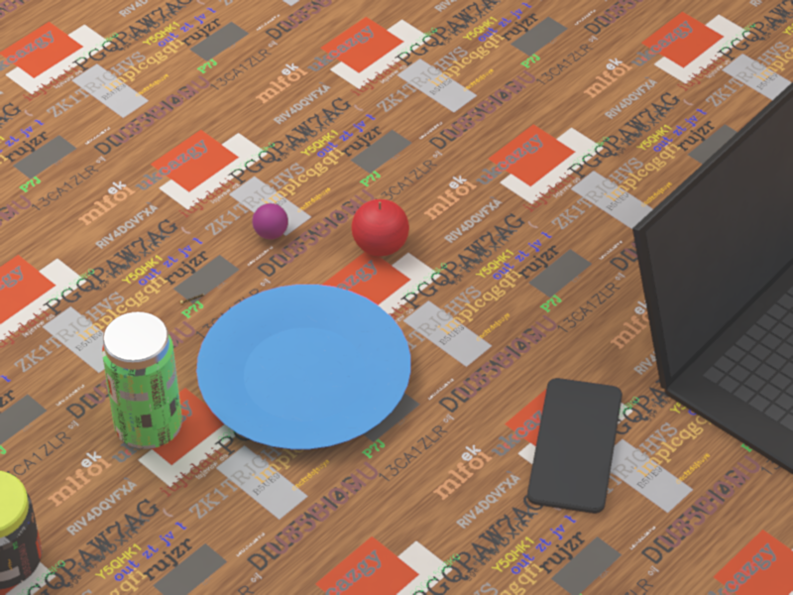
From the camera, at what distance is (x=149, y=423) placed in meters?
2.188

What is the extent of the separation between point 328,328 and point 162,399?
0.231 meters

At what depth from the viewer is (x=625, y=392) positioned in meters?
2.270

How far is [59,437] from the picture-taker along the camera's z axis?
223.5 centimetres

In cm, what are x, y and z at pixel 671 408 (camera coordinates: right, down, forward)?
(28.2, 11.3, 225.5)

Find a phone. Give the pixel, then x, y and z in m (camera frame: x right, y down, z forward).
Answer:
(575, 445), at (0.180, 0.149, 2.213)

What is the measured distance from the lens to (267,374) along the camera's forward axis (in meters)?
2.283

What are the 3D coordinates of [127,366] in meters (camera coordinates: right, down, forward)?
(-0.260, 0.067, 2.125)

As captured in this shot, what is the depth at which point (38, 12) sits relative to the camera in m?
2.668

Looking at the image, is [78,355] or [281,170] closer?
[78,355]

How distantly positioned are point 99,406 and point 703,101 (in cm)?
79.9

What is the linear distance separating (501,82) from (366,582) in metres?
0.718

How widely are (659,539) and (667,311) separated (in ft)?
0.762

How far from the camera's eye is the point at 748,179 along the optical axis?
2252 millimetres

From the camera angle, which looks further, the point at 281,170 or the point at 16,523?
the point at 281,170

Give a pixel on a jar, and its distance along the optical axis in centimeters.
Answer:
(142, 380), 213.7 centimeters

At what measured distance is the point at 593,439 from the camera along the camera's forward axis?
7.278ft

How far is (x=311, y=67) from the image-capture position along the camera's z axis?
259.9cm

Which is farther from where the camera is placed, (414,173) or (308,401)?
(414,173)
